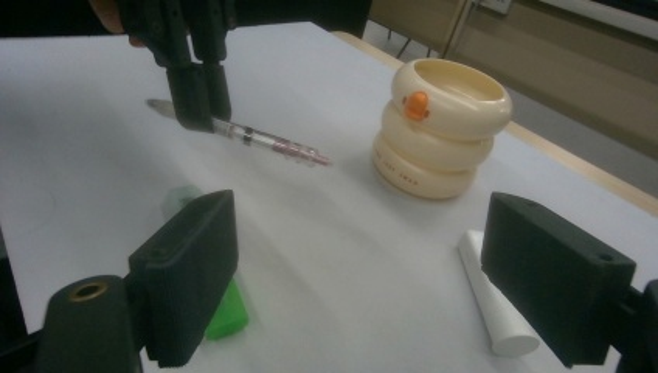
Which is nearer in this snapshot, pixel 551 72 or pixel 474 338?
pixel 474 338

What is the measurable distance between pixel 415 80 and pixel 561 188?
0.758 feet

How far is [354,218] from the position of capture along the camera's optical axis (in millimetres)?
278

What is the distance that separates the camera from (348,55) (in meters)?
0.551

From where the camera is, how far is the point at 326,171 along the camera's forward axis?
1.040 feet

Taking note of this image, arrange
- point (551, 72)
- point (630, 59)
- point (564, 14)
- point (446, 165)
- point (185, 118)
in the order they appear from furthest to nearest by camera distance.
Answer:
1. point (551, 72)
2. point (564, 14)
3. point (630, 59)
4. point (446, 165)
5. point (185, 118)

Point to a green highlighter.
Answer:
(221, 311)

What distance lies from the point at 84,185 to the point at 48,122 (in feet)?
0.325

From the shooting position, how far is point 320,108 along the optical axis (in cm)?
40.6

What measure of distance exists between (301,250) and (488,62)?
1607mm

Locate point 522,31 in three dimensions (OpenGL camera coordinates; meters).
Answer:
(0.804, 0.642, -1.389)

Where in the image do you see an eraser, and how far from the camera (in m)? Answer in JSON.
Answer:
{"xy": [491, 300], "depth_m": 0.218}

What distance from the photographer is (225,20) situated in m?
0.215

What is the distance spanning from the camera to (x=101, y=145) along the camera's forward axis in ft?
0.949

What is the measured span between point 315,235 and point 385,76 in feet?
1.127

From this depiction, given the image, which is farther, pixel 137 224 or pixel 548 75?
pixel 548 75

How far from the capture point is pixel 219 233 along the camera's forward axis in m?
0.082

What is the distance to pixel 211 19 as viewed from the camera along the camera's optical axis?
20.6cm

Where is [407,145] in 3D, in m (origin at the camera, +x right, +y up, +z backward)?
(0.066, 0.035, -0.283)
